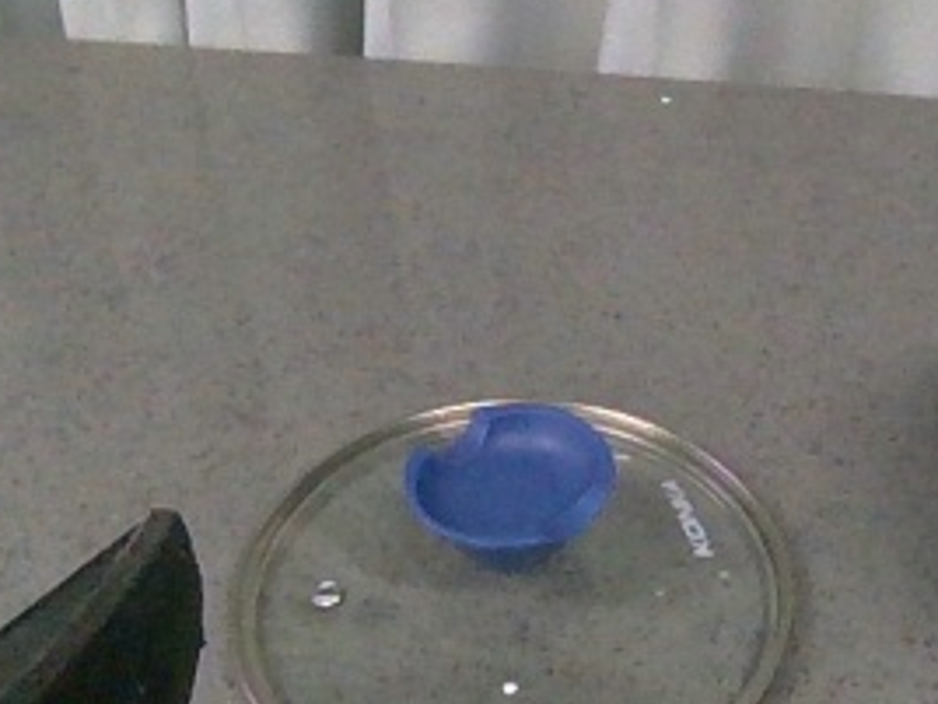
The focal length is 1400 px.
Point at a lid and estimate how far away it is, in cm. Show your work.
Location: (516, 607)
Opposite edges: (232, 612), (789, 612)
Apparent size = 789 - 232 = 557 px
True size ≈ 16.7 cm
Depth = focal length * true size / apparent size = 1400 * 16.7 / 557 = 42.0 cm
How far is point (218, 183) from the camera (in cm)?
65.3
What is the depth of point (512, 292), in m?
0.575
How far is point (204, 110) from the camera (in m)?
0.720
